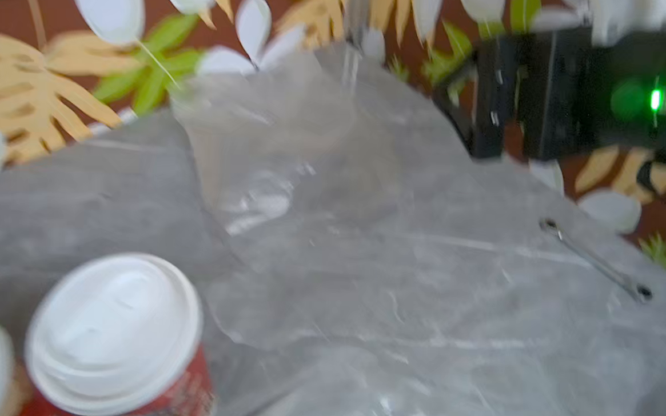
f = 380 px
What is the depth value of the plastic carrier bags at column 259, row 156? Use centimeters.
Close to 45.1 centimeters.

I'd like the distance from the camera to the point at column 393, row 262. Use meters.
Approximately 0.460 meters.

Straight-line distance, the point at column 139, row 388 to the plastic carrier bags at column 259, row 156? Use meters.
Approximately 0.297 meters.

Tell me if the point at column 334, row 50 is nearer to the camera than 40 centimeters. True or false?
false

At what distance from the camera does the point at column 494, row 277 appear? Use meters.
I'd estimate 0.458 meters.

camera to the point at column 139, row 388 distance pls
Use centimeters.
Its depth is about 19.2 centimeters.

